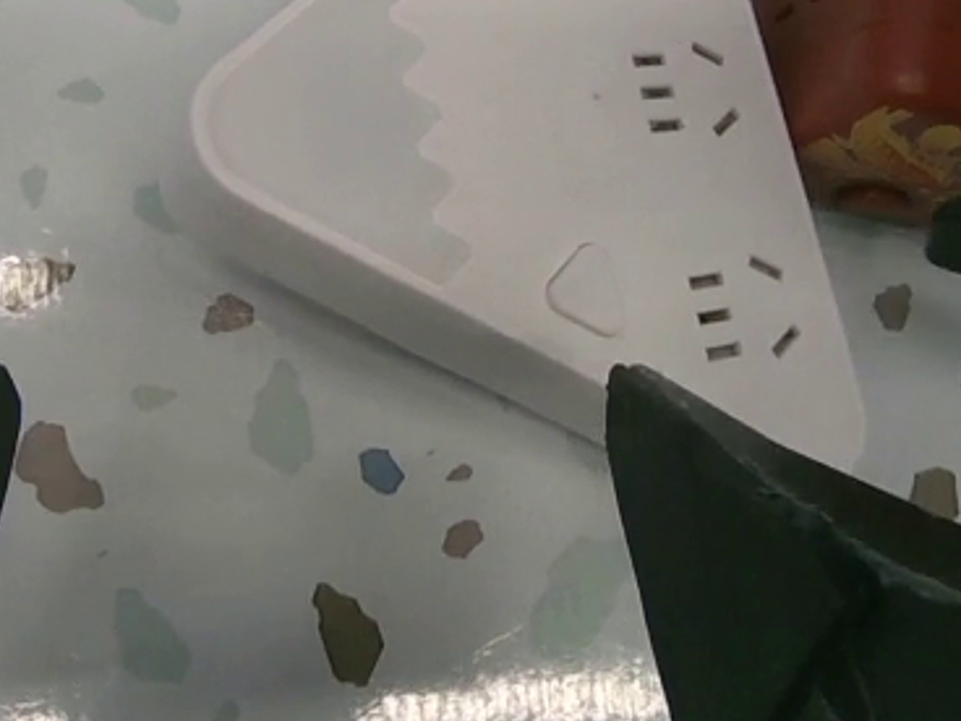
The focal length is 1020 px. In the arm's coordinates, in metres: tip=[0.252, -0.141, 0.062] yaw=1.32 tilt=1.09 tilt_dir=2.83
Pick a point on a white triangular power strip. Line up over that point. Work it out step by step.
White triangular power strip: at (500, 144)
Going straight down, the gripper lands at: (286, 411)
Gap right in the image ~ 0.033 m
Gap up in the image ~ 0.041 m
Image right, in the arm's axes = (cos(yaw), sin(yaw)) = (cos(1.32), sin(1.32)) = (0.248, 0.969)
Image up, in the arm's axes = (-sin(yaw), cos(yaw)) = (-0.969, 0.248)
Move = gap right * image right + gap up * image up = 0.033 * (0.248, 0.969) + 0.041 * (-0.969, 0.248) = (-0.032, 0.042) m
Goal = tip + move = (0.252, -0.141) + (-0.032, 0.042) = (0.220, -0.099) m
Distance to move = sqrt((-0.032)**2 + 0.042**2) = 0.053 m
Lined up before the move (within 0.02 m)? 0.053 >= 0.02, so no
